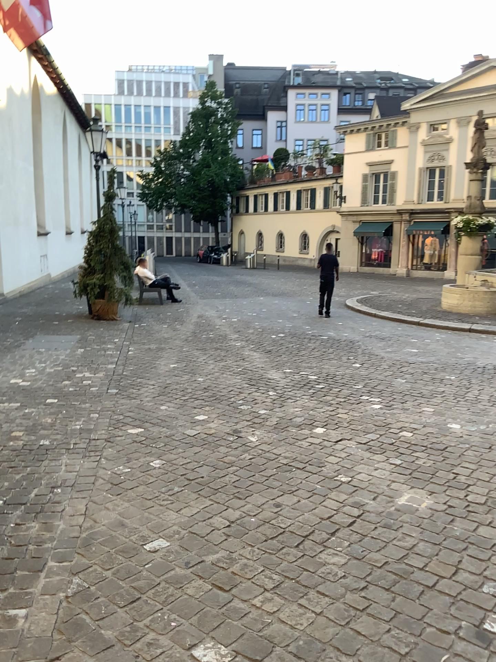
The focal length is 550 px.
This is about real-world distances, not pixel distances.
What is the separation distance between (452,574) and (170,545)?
1.19 metres

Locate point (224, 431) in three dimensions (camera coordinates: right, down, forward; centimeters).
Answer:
(-16, 80, 406)

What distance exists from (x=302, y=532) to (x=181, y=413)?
2.10 meters

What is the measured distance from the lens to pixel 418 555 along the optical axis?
2365 mm

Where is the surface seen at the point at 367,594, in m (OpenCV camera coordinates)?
(0.46, 1.03, 2.09)

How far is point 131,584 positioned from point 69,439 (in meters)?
1.87

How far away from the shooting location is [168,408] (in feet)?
15.2

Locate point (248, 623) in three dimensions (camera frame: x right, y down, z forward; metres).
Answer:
(0.00, 1.04, 1.92)

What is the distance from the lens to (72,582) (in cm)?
215

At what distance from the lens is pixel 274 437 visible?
395 cm

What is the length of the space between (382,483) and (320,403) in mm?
1696

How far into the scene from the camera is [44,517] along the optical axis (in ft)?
8.81

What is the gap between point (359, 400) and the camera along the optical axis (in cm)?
489

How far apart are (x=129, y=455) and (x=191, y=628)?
5.79ft

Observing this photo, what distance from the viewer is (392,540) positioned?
2.49m

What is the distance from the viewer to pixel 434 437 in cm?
394

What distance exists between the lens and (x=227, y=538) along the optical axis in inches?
98.6
